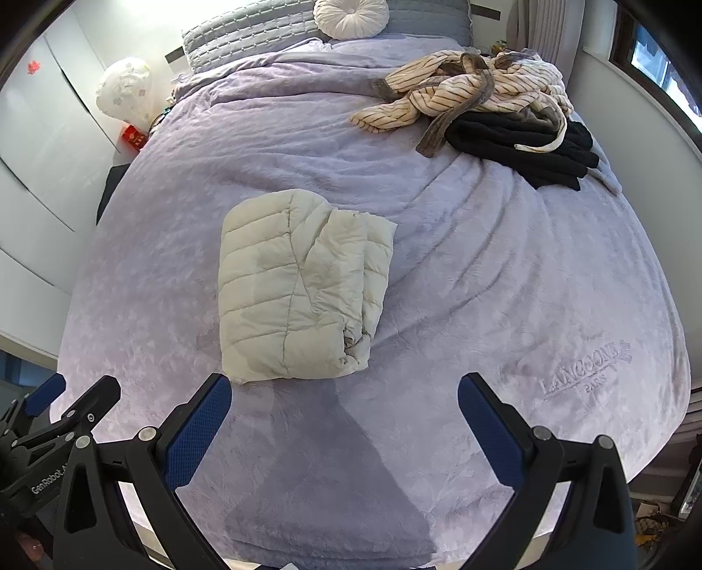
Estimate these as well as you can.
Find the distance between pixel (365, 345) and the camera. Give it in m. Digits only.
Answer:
0.326
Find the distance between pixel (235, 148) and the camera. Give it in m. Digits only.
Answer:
0.637
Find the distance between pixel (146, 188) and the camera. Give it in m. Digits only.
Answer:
0.653
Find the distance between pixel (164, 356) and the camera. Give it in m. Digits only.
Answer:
0.409
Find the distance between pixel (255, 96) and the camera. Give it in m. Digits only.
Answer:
0.792
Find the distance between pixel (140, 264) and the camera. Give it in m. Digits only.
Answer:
0.512
